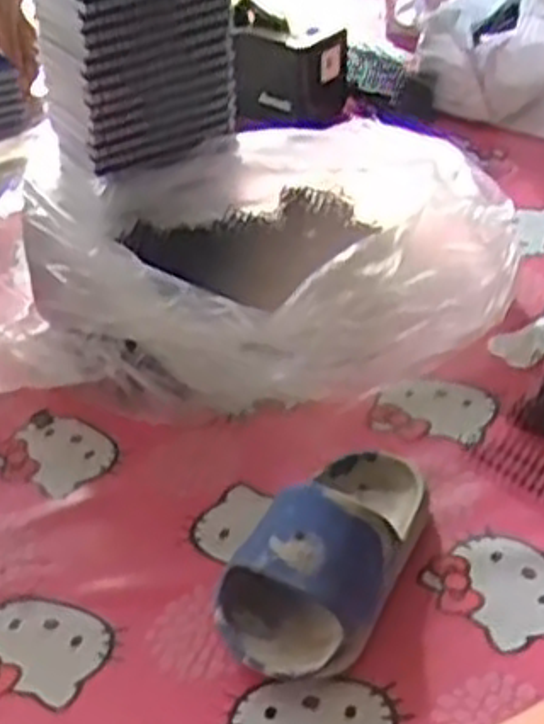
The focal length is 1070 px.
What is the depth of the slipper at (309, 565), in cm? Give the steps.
Edge pixels: (374, 452), (263, 674)
Actual size parallel to the image plane ≈ 13.9 cm
Size in the image = sqrt((374 - 263)^2 + (674 - 452)^2) = 248 px
Distance = focal length * actual size / size in the image = 1070 * 13.9 / 248 = 60.0 cm
